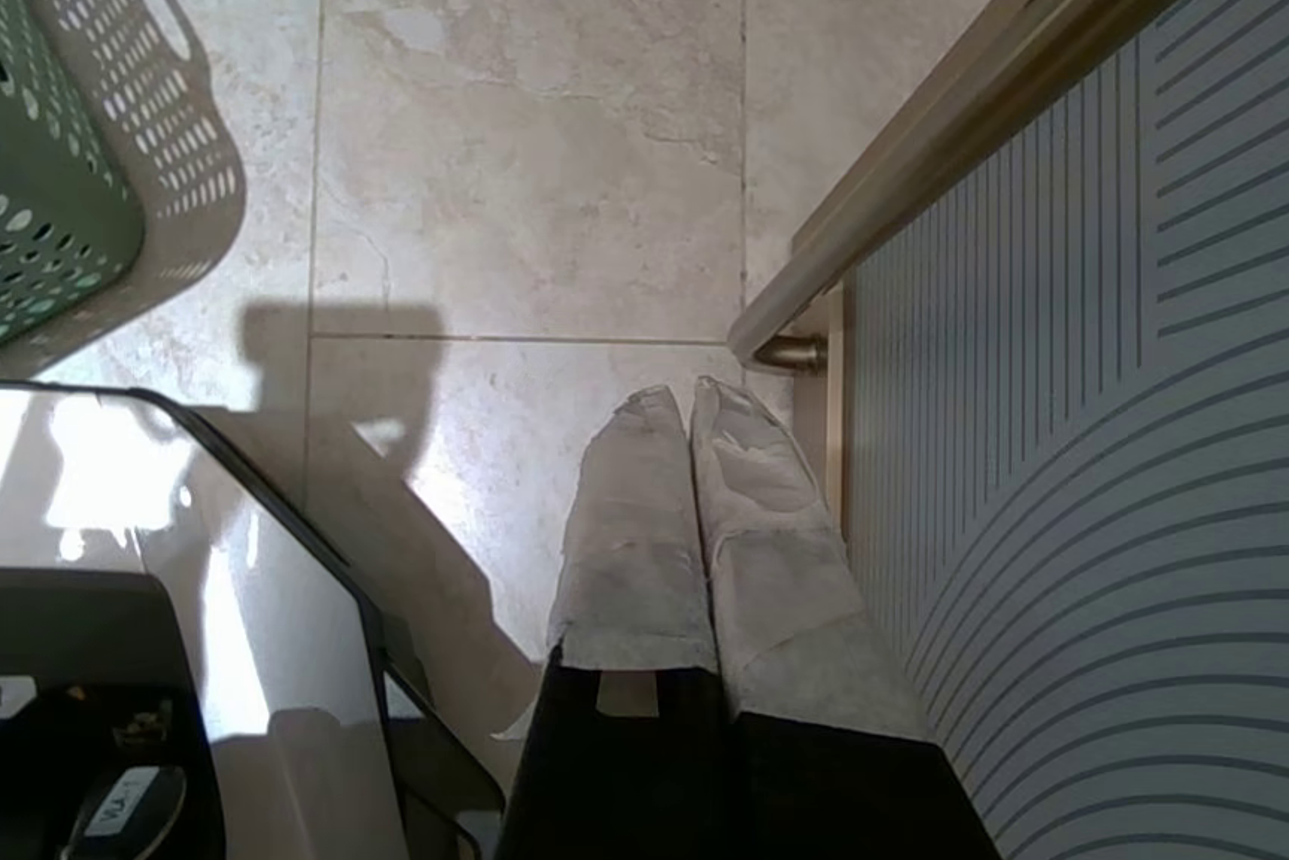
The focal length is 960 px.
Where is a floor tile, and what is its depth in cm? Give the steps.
Pixel: (533, 33)
Edge pixels: (323, 117), (739, 127)
Size in the image = sqrt((739 - 323)^2 + (127 - 117)^2) = 416 px
Actual size: about 32.0 cm
Distance from the camera = focal length * actual size / size in the image = 960 * 32.0 / 416 = 73.8 cm
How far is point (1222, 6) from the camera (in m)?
0.27
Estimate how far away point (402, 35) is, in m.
0.74
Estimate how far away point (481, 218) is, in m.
0.73
